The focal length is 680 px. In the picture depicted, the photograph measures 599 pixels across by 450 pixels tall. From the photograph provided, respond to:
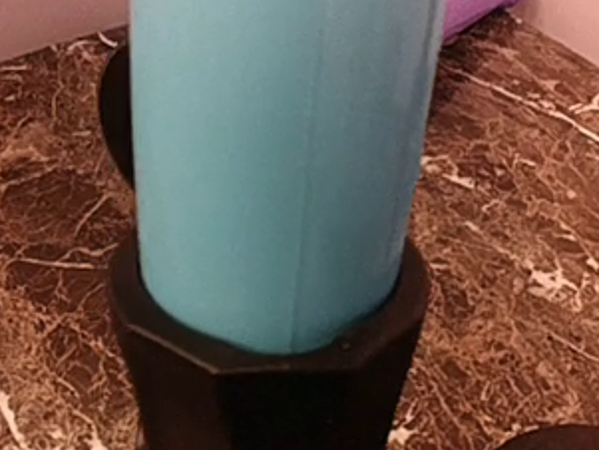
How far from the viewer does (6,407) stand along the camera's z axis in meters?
0.276

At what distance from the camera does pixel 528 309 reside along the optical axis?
33.3 centimetres

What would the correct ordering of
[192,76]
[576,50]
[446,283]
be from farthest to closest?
1. [576,50]
2. [446,283]
3. [192,76]

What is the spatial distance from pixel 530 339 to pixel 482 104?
0.214m

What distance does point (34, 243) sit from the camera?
1.160ft

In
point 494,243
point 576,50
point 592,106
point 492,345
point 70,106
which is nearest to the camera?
point 492,345

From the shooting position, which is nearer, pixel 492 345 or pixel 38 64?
pixel 492 345

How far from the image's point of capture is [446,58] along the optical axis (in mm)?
528

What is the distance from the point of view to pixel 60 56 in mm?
515

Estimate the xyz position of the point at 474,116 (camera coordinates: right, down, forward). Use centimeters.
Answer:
(12.3, -7.7, 46.6)

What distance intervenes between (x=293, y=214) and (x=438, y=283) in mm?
289

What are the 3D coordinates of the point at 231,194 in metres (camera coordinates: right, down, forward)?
(-0.007, -0.003, 0.066)

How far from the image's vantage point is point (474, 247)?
36.5cm

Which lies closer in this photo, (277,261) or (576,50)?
(277,261)

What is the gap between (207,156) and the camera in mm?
64

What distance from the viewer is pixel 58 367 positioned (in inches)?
11.60

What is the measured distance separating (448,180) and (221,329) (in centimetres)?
35.0

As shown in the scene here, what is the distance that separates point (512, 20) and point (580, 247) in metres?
0.303

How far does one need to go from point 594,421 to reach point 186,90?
285 mm

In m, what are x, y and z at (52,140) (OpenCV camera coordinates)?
(-0.161, -0.057, 0.427)

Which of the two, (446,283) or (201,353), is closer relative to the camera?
(201,353)

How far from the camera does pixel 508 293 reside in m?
0.341

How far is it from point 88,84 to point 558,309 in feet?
1.165
